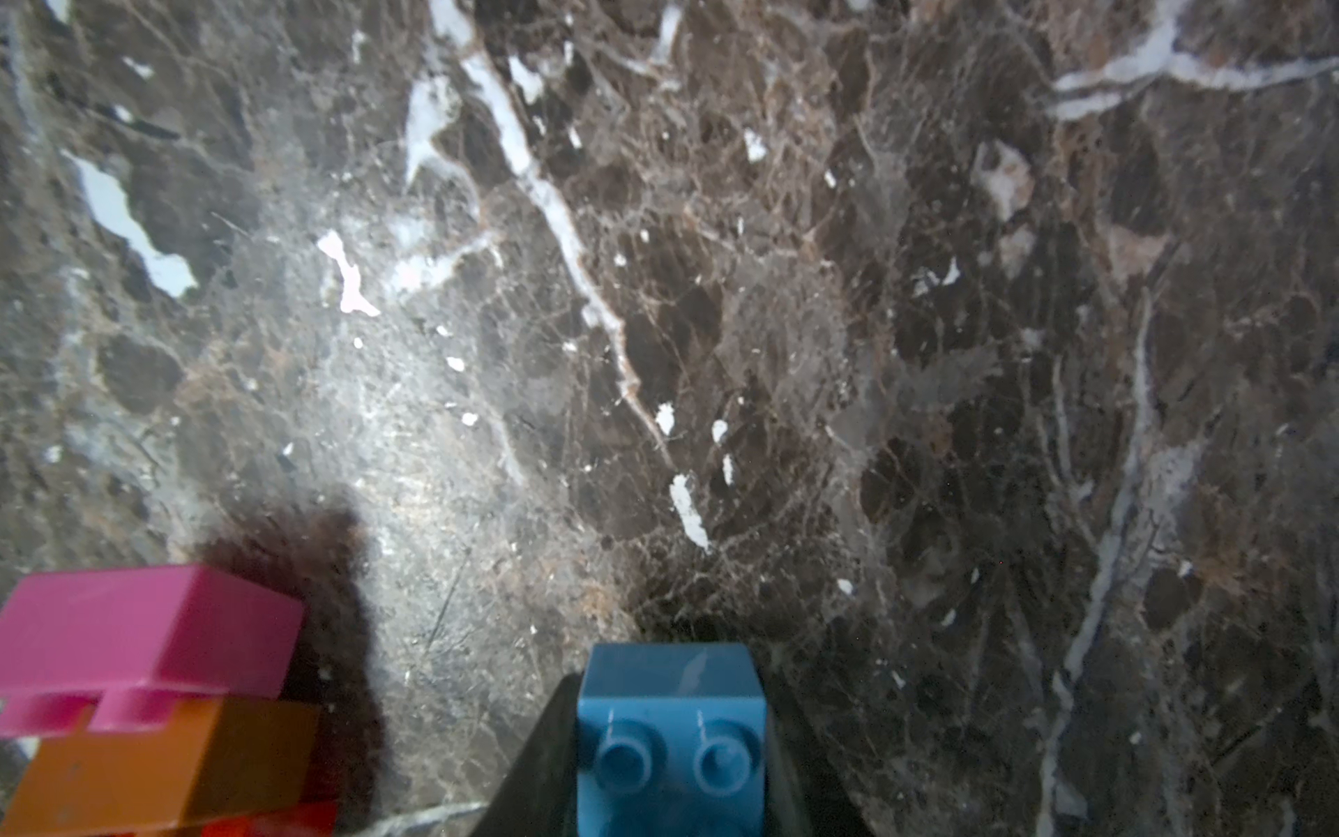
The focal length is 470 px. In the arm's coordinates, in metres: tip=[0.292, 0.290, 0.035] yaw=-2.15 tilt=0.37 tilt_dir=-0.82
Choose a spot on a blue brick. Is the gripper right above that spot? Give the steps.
Blue brick: at (670, 724)
Going straight down, the gripper lands at: (666, 698)
Gap right in the image ≈ 0.000 m
Gap up in the image ≈ 0.007 m (as if seen from straight overhead; perspective puts the point's pixel below the landing spot)
Image right, in the arm's axes = (cos(yaw), sin(yaw)) = (cos(-2.15), sin(-2.15)) = (-0.547, -0.837)
Image up, in the arm's axes = (-sin(yaw), cos(yaw)) = (0.837, -0.547)
Move = gap right * image right + gap up * image up = 0.000 * (-0.547, -0.837) + 0.007 * (0.837, -0.547) = (0.006, -0.004) m
Target = tip + move = (0.292, 0.290) + (0.006, -0.004) = (0.298, 0.286) m
Distance to move = sqrt(0.006^2 + (-0.004)^2) = 0.007 m
Lined up (within 0.02 m)? 0.007 < 0.02, so yes
